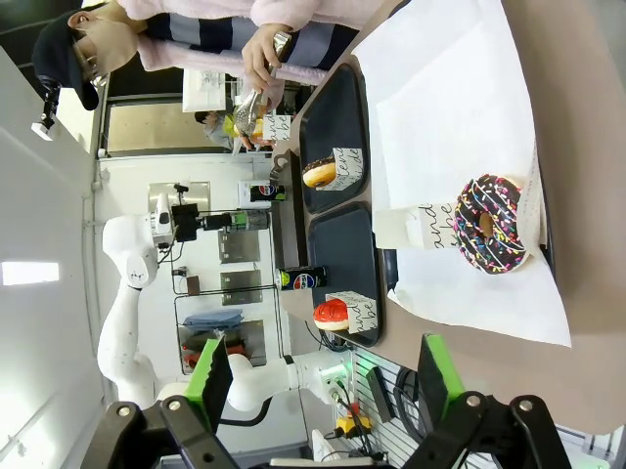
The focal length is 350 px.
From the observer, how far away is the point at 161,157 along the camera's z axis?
12.315 ft

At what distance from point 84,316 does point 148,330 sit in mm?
765

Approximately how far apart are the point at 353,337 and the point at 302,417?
145.40 inches

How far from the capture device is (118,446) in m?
0.070

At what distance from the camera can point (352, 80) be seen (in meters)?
0.615

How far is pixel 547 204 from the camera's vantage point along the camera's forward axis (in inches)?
10.89

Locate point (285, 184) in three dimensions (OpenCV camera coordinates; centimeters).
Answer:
(-9.0, -18.1, 110.4)

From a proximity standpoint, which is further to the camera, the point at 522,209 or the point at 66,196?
the point at 66,196

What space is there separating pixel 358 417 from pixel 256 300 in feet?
10.431

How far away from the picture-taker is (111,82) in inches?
139.58

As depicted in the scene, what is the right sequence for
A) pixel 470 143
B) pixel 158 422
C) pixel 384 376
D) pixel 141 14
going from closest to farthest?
1. pixel 158 422
2. pixel 470 143
3. pixel 141 14
4. pixel 384 376

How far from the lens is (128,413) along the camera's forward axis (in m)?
0.082

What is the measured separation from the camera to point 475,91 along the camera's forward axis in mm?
330

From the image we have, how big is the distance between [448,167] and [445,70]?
0.390 feet

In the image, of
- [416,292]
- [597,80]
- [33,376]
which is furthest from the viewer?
[33,376]

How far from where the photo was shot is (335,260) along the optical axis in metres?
0.762

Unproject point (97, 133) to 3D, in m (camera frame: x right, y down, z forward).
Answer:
(-2.572, -1.286, 3.528)

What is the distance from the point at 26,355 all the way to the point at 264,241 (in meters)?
2.800

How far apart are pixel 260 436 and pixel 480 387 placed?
4.037 metres

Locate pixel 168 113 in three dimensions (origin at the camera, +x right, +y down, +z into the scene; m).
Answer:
(-1.724, -1.519, 3.785)

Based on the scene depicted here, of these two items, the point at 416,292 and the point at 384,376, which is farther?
the point at 384,376

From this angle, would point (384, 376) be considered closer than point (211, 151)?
Yes

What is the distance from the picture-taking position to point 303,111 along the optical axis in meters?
0.902
